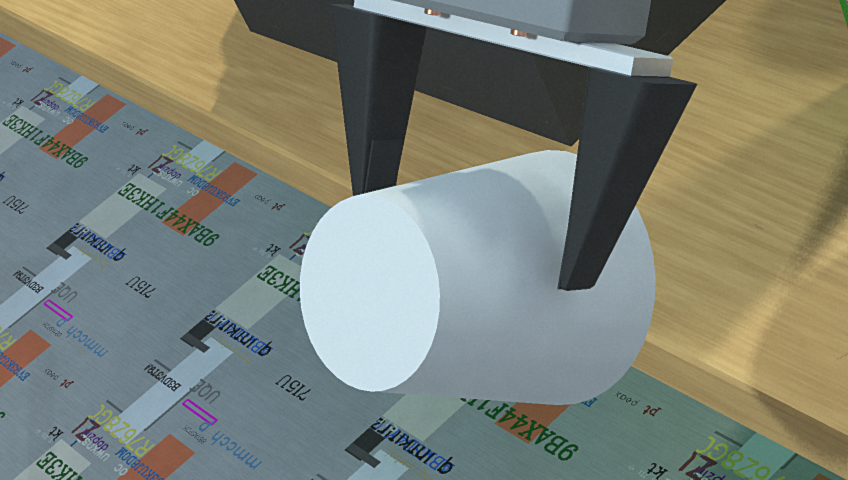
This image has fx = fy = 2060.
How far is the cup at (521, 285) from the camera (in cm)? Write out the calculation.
True span ≈ 10.6 cm
Edges: (309, 337), (652, 254)
Apparent span = √((652 - 309)² + (337 - 254)²) = 353 px
Distance = focal length × true span / apparent span = 2060 × 10.6 / 353 = 61.9 cm
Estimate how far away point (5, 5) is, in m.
1.277
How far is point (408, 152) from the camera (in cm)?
99.9
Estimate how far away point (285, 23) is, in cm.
109.9
